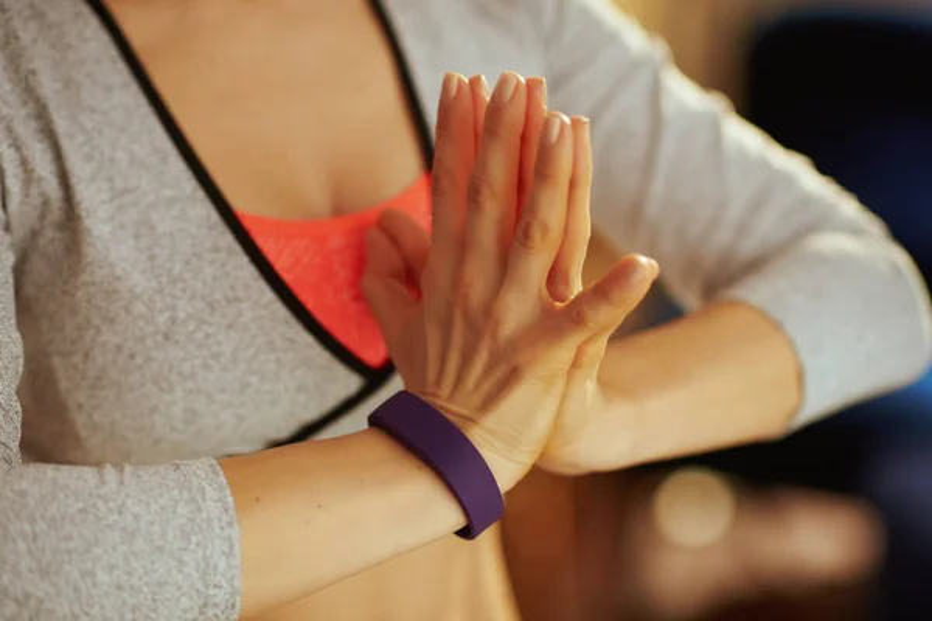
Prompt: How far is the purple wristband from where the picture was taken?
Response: Approximately 0.578 metres

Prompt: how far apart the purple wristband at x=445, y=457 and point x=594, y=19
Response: Approximately 0.290 metres

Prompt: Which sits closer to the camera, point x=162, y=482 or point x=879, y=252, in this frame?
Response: Point x=162, y=482

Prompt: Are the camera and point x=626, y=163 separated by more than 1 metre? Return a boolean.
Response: False

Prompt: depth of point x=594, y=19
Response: Approximately 0.773 metres

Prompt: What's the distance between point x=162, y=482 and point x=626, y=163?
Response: Approximately 0.323 metres

